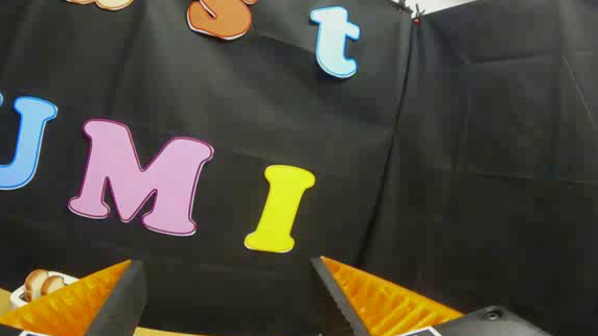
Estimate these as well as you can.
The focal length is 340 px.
I'm wondering how far the spot at (88,12) is from the spot at (476,53). In cm, please. Leave out the unit. Answer: 123.1
What depth does the camera see the spot at (201,103) at? In cm, please. Leave out the unit. Answer: 87.0
Is it the case that the spot at (250,278) is closer to the camera than the spot at (141,15)? Answer: no
Estimate the distance between the camera and the spot at (476,63). In cm, please. Leave out the unit. Answer: 94.8
Depth ordering question: the spot at (476,53) in front of the spot at (88,12) relative to the camera? Answer: no
distance camera the spot at (128,8)
In cm, please. Leave out the unit. Answer: 78.2
